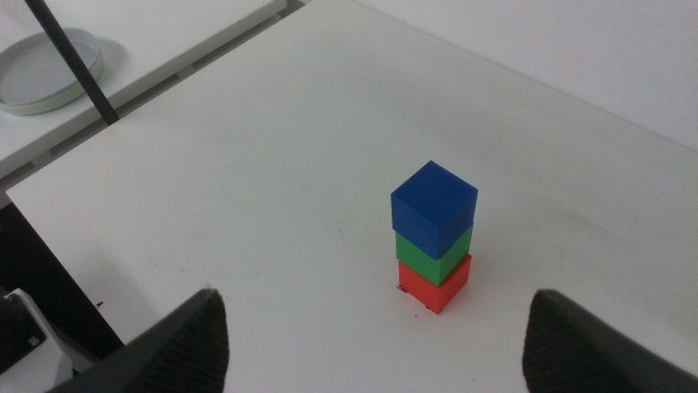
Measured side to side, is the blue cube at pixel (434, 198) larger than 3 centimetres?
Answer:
yes
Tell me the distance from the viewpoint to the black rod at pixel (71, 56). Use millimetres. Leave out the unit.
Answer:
615
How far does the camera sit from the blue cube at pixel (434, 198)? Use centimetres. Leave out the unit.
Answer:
39
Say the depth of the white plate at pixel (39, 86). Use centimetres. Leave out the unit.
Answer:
74
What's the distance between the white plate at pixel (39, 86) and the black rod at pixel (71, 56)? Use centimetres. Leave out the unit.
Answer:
18
